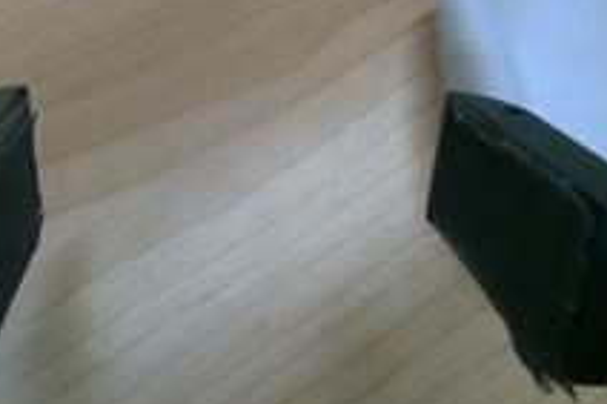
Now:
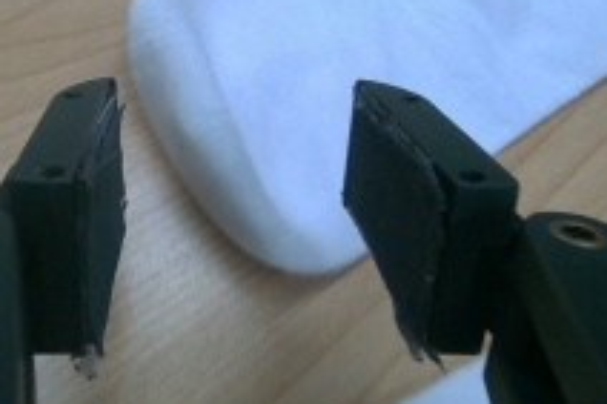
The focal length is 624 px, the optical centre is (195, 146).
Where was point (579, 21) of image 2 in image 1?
out of view
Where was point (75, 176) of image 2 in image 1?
on the gripper
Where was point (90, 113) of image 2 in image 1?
on the gripper
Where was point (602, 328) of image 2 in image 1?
on the gripper
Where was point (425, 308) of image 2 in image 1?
on the gripper
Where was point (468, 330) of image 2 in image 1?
on the gripper
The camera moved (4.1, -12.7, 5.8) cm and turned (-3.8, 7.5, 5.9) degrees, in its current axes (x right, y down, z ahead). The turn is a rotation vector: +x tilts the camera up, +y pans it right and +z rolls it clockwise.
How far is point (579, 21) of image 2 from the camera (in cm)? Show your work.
Same point in image 1: out of view, so can't triangulate
Estimated depth ≈ 17.3 cm
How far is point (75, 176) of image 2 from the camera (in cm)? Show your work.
Same point in image 1: it moves with the camera, so can't triangulate
Estimated depth ≈ 7.8 cm
